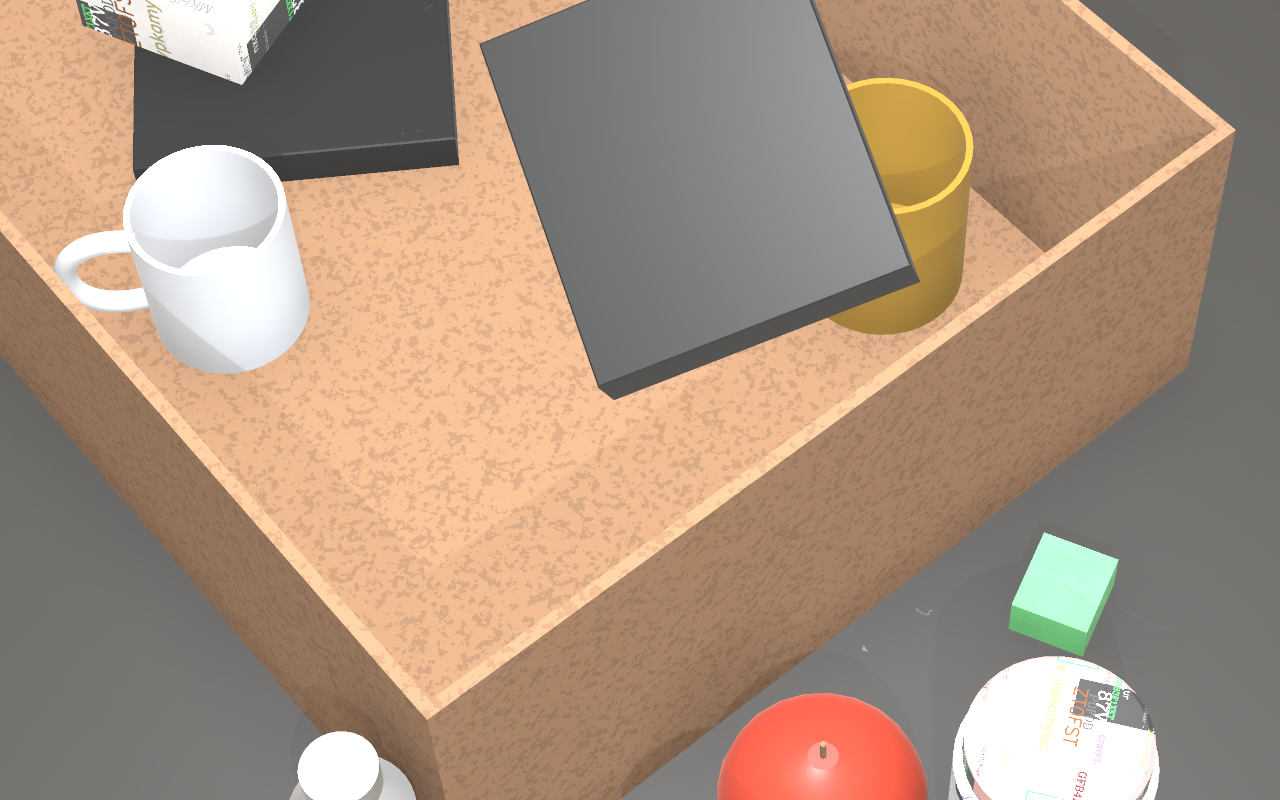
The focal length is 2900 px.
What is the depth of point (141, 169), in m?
1.346
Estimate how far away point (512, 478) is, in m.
1.268
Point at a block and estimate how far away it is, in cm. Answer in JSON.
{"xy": [1063, 594], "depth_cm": 120.5}
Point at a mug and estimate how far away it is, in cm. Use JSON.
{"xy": [205, 232], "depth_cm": 132.6}
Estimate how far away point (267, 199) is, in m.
1.294
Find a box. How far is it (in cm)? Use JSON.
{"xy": [695, 177], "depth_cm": 121.1}
